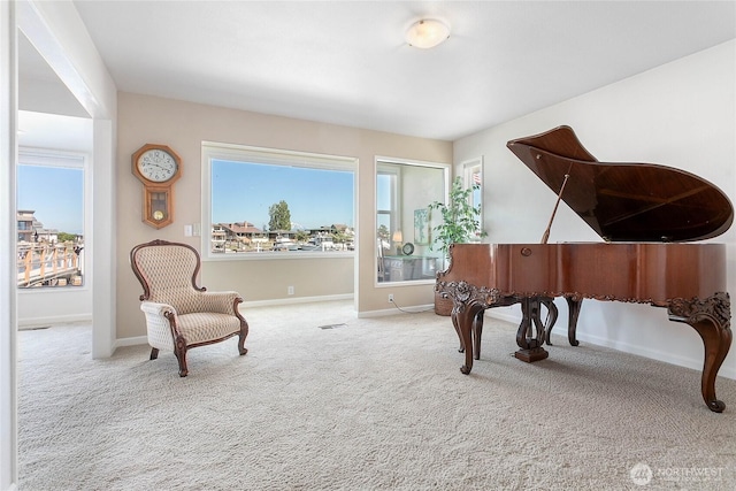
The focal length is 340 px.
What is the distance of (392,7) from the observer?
2.20m

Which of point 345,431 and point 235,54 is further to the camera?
point 235,54

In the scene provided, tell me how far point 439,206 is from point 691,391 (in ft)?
10.5

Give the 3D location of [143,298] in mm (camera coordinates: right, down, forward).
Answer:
(-1881, 443, 2873)

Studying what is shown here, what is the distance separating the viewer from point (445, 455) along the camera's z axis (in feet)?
5.33

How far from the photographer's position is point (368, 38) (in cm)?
254

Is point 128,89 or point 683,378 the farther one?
point 128,89

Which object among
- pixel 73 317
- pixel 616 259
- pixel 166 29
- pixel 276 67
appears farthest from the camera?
pixel 73 317

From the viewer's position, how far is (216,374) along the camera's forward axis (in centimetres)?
262

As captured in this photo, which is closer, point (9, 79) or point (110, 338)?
point (9, 79)

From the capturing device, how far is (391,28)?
2.42m

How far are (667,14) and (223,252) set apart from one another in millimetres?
5383

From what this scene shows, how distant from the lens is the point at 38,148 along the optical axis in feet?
14.2

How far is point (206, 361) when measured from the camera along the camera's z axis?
290 cm

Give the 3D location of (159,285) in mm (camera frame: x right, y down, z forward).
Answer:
(-1830, 353, 3010)

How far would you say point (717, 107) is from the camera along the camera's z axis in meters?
2.62

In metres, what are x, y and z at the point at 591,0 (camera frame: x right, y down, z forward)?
(1.39, -1.52, 2.13)

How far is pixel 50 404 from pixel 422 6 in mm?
3448

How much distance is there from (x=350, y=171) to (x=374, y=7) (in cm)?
398

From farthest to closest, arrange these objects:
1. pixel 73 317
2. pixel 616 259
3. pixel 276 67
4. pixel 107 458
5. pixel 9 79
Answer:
pixel 73 317 → pixel 276 67 → pixel 616 259 → pixel 107 458 → pixel 9 79

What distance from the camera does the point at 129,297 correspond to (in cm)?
341

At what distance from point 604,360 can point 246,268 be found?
15.1 ft

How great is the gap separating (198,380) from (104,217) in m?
1.73
